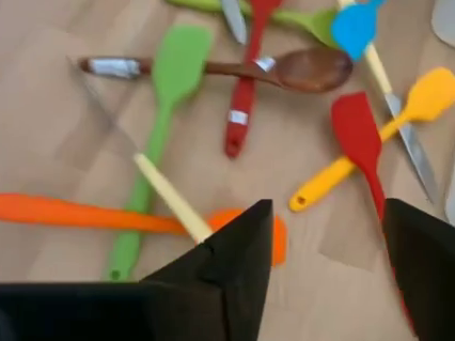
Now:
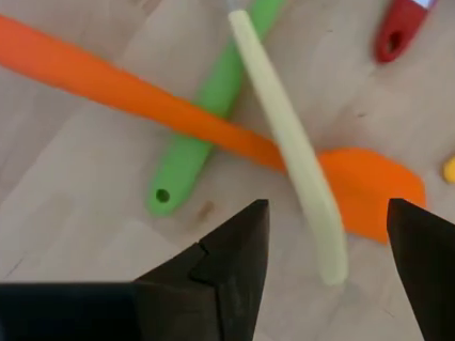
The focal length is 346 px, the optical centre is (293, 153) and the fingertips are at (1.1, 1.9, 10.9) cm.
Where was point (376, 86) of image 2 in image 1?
[233, 171]
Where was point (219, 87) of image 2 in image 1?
[138, 197]
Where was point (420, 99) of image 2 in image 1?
[262, 171]
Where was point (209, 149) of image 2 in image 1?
[139, 235]
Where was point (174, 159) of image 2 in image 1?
[120, 247]
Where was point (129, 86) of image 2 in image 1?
[84, 209]
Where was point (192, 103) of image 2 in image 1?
[124, 210]
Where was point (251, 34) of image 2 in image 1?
[149, 164]
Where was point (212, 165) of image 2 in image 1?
[144, 244]
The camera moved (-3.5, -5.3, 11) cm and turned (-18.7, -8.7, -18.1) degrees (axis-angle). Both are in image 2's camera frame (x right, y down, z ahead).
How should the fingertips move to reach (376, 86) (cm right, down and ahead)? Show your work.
In image 1: (233, 171)
Lens distortion: small
With the camera's turn undone = (233, 171) rotated by (18.7, 8.7, 18.1) degrees = (300, 46)
Parallax in x = 300 − 376 = -76 px
Pixels from centre = 300 − 293 = 7 px
Depth = (focal length × move right − pixels from centre × move ahead) / parallax = (346 × (-3.5) − 7 × 11) / (-76) = (-1211 − 77) / (-76) = -1288 / (-76) = 16.9 cm
Right of the camera = (x − centre x) × depth / focal length = (376 − 293) × 16.9 / 346 = 4.1 cm
Down from the camera = (y − centre y) × depth / focal length = (86 − 153) × 16.9 / 346 = -3.3 cm
From the fingertips = (right, down, depth) − fingertips = (4.1, -3.3, 16.9) − (1.1, 1.9, 10.9) = (3.0, -5.2, 6.0) cm
Between the fingers? no
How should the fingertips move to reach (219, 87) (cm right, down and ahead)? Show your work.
In image 1: (138, 197)
Lens distortion: small
With the camera's turn undone = (138, 197) rotated by (18.7, 8.7, 18.1) degrees = (205, 44)
Parallax in y = 44 − 87 = -43 px
Pixels from centre = 44 − 153 = -109 px
Depth = (focal length × move down − pixels from centre × move ahead) / parallax = (346 × (-5.3) − (-109) × 11) / (-43) = (-1833.8 − (-1199)) / (-43) = -634.8 / (-43) = 14.8 cm
Right of the camera = (x − centre x) × depth / focal length = (219 − 293) × 14.8 / 346 = -3.2 cm
Down from the camera = (y − centre y) × depth / focal length = (87 − 153) × 14.8 / 346 = -2.8 cm
From the fingertips = (right, down, depth) − fingertips = (-3.2, -2.8, 14.8) − (1.1, 1.9, 10.9) = (-4.3, -4.7, 3.9) cm
Between the fingers? no
